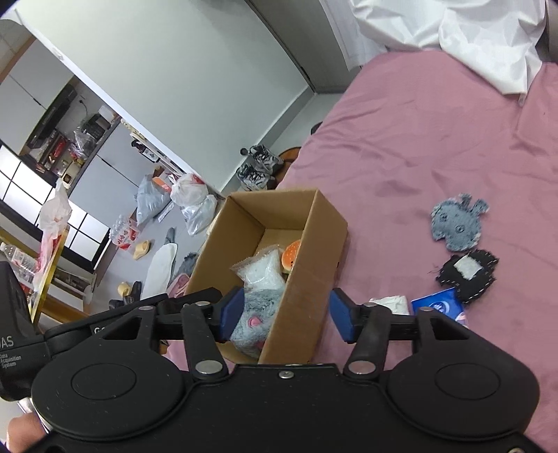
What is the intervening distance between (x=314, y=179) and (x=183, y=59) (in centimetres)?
111.2

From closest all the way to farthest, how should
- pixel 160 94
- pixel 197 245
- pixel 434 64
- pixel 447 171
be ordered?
1. pixel 447 171
2. pixel 434 64
3. pixel 160 94
4. pixel 197 245

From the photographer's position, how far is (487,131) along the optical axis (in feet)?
0.88

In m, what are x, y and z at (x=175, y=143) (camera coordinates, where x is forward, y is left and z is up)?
(1.164, 0.548, 0.427)

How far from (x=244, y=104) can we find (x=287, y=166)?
1.474 ft

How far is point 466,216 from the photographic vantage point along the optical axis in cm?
23.1

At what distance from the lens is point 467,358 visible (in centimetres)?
5.1

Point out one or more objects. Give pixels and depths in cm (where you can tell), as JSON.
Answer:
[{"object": "box", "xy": [307, 278], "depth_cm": 25.7}, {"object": "blue tissue pack", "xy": [441, 307]}, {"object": "white wad", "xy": [390, 303]}]

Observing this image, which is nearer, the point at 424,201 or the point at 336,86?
the point at 424,201

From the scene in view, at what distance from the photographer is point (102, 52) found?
74.5 cm

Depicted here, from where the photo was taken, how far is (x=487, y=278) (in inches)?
7.40

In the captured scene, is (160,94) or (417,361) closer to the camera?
(417,361)

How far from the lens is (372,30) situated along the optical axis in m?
0.48

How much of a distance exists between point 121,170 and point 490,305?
2.54 metres

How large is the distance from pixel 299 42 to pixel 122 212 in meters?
2.08

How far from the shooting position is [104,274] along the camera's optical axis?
216.1cm

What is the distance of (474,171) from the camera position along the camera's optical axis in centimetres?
25.5

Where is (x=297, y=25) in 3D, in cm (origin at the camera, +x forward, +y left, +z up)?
(109.2, -6.3, 111.0)
